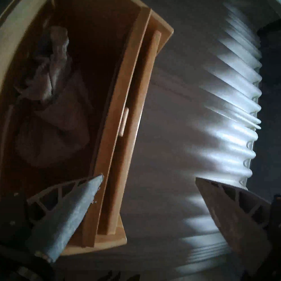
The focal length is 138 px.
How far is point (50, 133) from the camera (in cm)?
24.7
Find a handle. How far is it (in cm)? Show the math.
Location: (124, 121)
Opposite edges: (119, 136), (127, 107)
Size in pixels = √((127 − 119)² + (136 − 107)²) = 30 px
Actual size ≈ 4.2 cm
Depth = focal length × actual size ÷ size in pixels = 138 × 4.2 ÷ 30 = 19.3 cm
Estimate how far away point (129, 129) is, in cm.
21.6
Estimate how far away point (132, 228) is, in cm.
104.3
